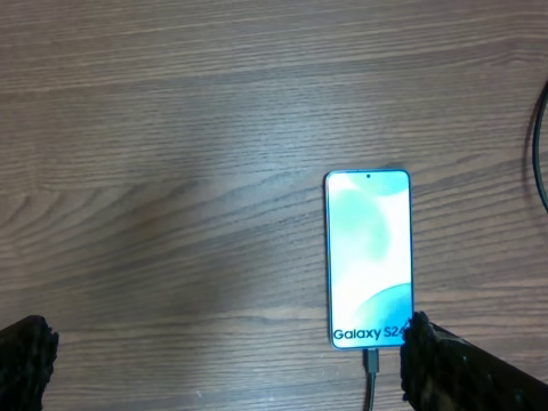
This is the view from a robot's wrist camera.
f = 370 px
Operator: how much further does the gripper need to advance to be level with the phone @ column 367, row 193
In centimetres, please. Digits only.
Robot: 22.6
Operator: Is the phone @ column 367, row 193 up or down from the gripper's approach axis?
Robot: down
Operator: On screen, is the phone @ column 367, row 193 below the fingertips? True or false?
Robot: false
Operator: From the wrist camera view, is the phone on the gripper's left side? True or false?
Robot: false
